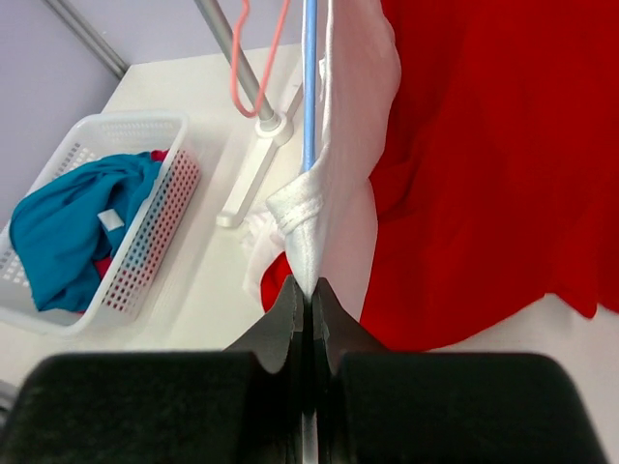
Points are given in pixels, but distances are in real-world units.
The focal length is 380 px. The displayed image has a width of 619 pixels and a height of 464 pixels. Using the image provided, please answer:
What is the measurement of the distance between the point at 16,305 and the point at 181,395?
2.180 feet

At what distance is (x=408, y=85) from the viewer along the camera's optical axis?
0.465 meters

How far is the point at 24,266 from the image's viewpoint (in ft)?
1.683

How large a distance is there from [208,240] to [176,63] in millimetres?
500

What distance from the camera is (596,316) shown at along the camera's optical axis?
363mm

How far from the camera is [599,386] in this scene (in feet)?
1.111

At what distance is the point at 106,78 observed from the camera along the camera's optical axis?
2.950 ft

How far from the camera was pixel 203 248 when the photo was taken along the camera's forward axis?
22.25 inches

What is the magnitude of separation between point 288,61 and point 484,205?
1.625 feet

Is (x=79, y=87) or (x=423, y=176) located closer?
(x=423, y=176)

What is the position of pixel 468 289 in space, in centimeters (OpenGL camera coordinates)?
(15.8, -5.4, -38.4)

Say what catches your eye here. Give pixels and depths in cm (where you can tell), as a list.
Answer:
- blue hanger [309, 77]
- white basket [145, 232]: 51.4 cm

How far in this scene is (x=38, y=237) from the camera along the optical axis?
50.9cm

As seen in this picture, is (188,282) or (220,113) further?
(220,113)

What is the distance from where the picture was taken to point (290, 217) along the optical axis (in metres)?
0.128

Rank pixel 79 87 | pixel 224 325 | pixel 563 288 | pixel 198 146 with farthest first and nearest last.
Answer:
1. pixel 79 87
2. pixel 198 146
3. pixel 224 325
4. pixel 563 288

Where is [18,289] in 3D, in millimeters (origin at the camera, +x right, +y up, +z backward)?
(-455, -82, -578)

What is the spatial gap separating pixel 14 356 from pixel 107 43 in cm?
68.8
